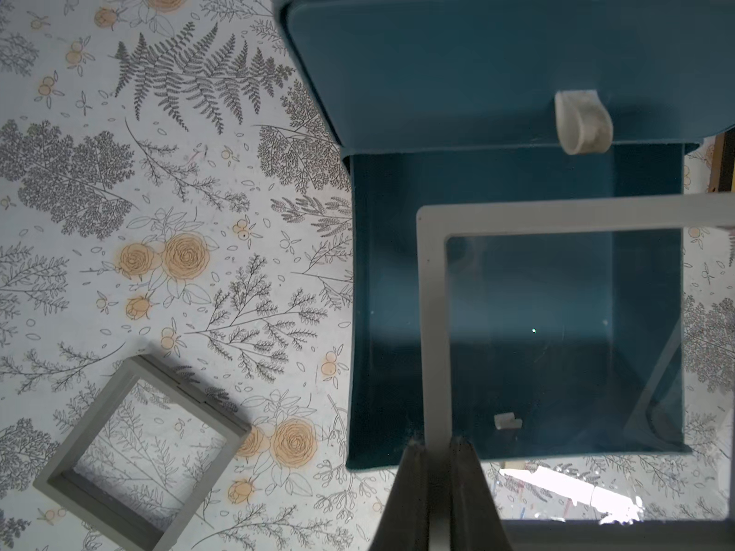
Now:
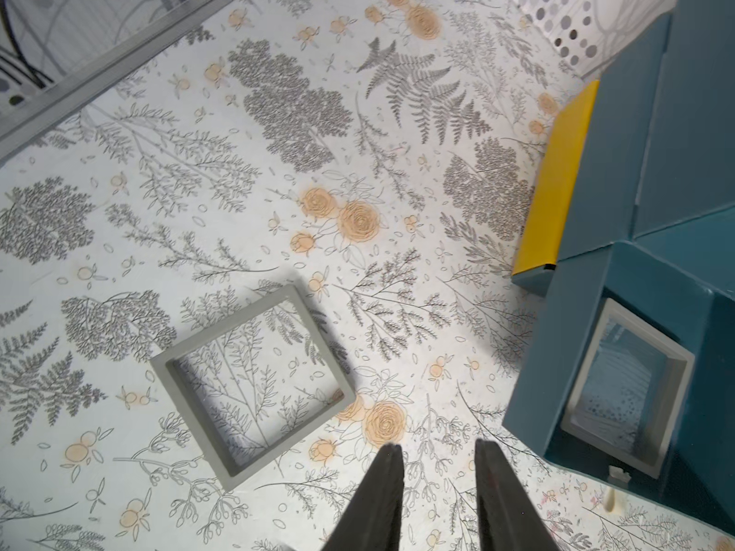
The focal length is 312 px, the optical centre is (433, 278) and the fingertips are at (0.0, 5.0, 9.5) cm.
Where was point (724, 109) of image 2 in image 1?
out of view
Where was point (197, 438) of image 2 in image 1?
[105, 533]
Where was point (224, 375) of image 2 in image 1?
[119, 463]
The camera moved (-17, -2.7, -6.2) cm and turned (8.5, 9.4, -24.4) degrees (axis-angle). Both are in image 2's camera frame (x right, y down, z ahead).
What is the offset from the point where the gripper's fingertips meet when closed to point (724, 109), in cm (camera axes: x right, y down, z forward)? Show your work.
Match in image 1: out of view, so can't triangulate
Depth ≈ 17.2 cm
Right of the camera ≈ 16.1 cm
Down from the camera ≈ -8.8 cm
Offset = (right, down, depth) - fingertips = (16.1, -8.8, 17.2) - (0.0, 5.0, 9.5) = (16.1, -13.8, 7.7) cm
Would the fingertips close on that exact spot? no
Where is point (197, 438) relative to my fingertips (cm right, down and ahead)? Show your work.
Match in image 1: (105, 533)
Lens distortion: small
Without the rotation = (105, 533) rotated by (-8.5, -9.4, 24.4) degrees = (-219, 457)
Shift in x = -219 - 197 = -416 px
Pixels from centre = -219 - 433 = -652 px
Depth = (focal length * move right - pixels from centre * move ahead) / shift = (312 * (-17) - (-652) * (-6.2)) / (-416) = (-5304 - 4042.4) / (-416) = -9346.4 / (-416) = 22.5 cm
Right of the camera ≈ -17.2 cm
Down from the camera ≈ 10.9 cm
Offset = (right, down, depth) - fingertips = (-17.2, 10.9, 22.5) - (0.0, 5.0, 9.5) = (-17.2, 5.9, 13.0) cm
Would the fingertips close on that exact spot? no
